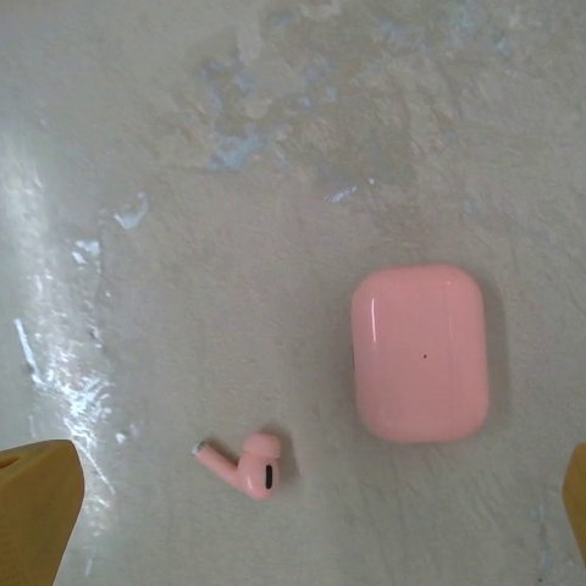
From which side should air be blown at the pink rounded plastic charging case @ (420, 352) to move it away from the photo's middle, right or left?

left

Would the left arm have the shorter reach to the pink rounded plastic charging case @ (420, 352), if arms stood at the photo's left and right edges?

no

